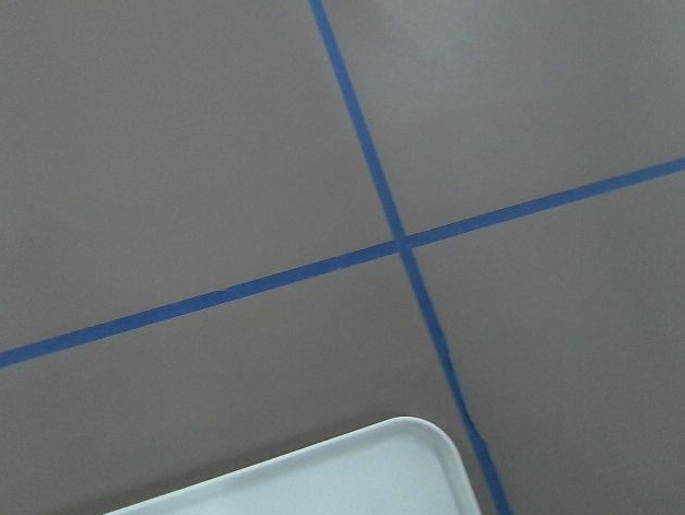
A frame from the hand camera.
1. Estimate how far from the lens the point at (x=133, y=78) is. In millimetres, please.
It's 387 mm away.
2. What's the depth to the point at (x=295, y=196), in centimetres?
36.6 cm or so.
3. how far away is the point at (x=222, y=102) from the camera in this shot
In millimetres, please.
It's about 384 mm away.
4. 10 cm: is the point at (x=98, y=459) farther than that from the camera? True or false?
True
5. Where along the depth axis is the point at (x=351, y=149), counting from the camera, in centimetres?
Around 37.7 cm.
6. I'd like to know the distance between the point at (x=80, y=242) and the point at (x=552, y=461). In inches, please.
Estimated: 13.7 in.
